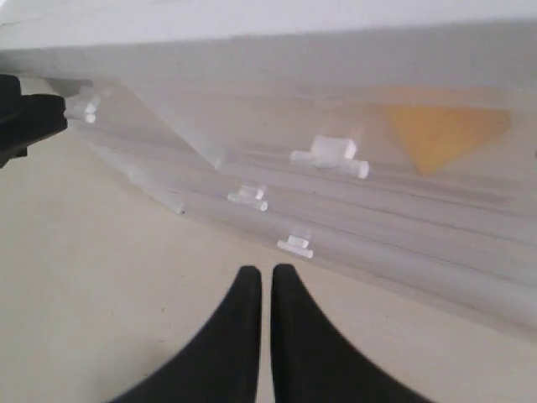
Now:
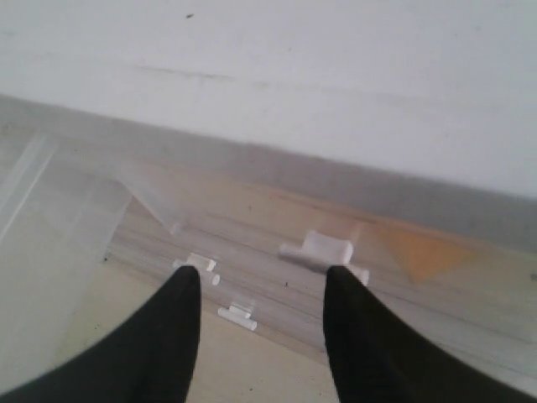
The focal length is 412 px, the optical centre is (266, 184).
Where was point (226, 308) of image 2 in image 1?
[285, 240]
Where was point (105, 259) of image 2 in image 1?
[183, 212]
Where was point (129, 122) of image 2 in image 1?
[148, 46]
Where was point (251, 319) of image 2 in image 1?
[307, 248]
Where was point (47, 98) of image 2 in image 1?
[91, 42]
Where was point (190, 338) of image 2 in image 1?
on the gripper
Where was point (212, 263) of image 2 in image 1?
[259, 190]
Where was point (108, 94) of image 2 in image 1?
[133, 28]
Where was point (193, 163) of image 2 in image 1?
[200, 71]
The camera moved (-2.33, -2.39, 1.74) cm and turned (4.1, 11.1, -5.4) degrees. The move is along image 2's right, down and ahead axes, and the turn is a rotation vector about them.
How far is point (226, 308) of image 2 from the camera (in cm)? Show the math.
Match in image 1: (285, 240)
Lens distortion: small
With the camera's turn undone = (285, 240) rotated by (-4.1, -11.1, 5.4) degrees = (198, 269)
Parallax in y = 269 − 308 = -39 px
Pixels from centre = 269 − 184 = 85 px
Depth = (focal length × move down − pixels from centre × move ahead) / parallax = (412 × (-2.39) − 85 × 1.74) / (-39) = (-984.68 − 147.9) / (-39) = -1132.58 / (-39) = 29.0 cm
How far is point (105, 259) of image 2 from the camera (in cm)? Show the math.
Match in image 1: (183, 212)
Lens distortion: small
With the camera's turn undone = (183, 212) rotated by (-4.1, -11.1, 5.4) degrees = (91, 232)
Parallax in y = 232 − 259 = -27 px
Pixels from centre = 232 − 184 = 48 px
Depth = (focal length × move down − pixels from centre × move ahead) / parallax = (412 × (-2.39) − 48 × 1.74) / (-27) = (-984.68 − 83.52) / (-27) = -1068.2 / (-27) = 39.6 cm
